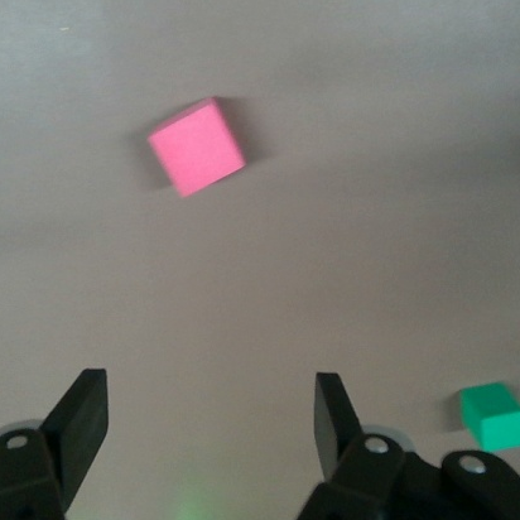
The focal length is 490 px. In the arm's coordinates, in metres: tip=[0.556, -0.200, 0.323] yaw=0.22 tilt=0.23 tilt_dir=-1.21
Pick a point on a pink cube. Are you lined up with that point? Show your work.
Pink cube: at (193, 144)
Where the gripper would land: (218, 183)
Offset right in the image ≈ -0.018 m
Offset up in the image ≈ 0.048 m
Image right, in the arm's axes = (cos(yaw), sin(yaw)) = (cos(0.22), sin(0.22)) = (0.976, 0.218)
Image up, in the arm's axes = (-sin(yaw), cos(yaw)) = (-0.218, 0.976)
Move = offset right · image right + offset up · image up = -0.018 · (0.976, 0.218) + 0.048 · (-0.218, 0.976) = (-0.028, 0.043) m
New position = tip + move = (0.556, -0.200) + (-0.028, 0.043) = (0.528, -0.157) m
Length of the move = √((-0.028)² + 0.043²) = 0.051 m
Lined up (within 0.02 m)? 0.051 ≥ 0.02, so no
